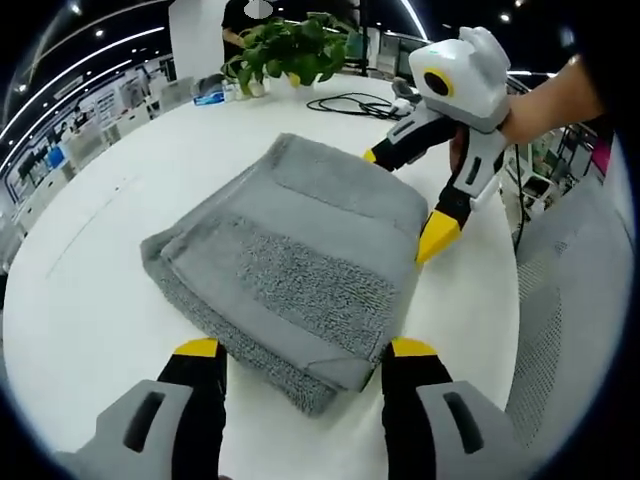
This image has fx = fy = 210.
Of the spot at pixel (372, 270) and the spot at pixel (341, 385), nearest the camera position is the spot at pixel (341, 385).
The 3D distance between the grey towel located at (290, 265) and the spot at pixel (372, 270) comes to 4.8 cm.
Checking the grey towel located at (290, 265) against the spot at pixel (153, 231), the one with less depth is the grey towel located at (290, 265).
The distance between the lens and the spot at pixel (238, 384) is 10.7 cm.
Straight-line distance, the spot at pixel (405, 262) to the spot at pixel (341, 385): 8.3 cm.
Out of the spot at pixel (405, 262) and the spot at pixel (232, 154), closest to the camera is the spot at pixel (405, 262).
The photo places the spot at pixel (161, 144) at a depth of 37.6 cm.
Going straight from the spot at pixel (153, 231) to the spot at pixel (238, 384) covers 18.9 cm.
